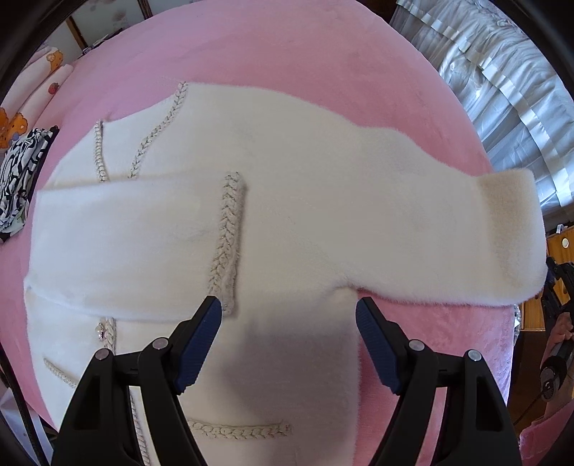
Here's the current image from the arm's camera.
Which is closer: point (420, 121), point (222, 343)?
Point (222, 343) is closer.

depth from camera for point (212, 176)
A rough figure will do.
That's 205 mm.

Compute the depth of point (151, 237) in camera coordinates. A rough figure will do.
About 191 mm from the camera.

